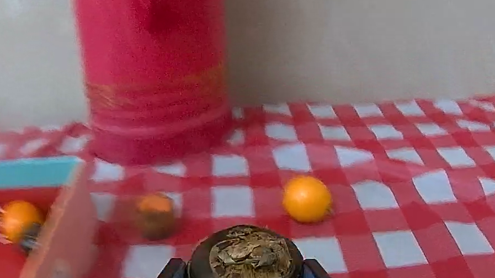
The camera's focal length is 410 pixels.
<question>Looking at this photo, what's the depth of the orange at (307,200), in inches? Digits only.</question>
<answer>11.0</answer>
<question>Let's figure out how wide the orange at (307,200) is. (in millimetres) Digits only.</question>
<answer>34</answer>
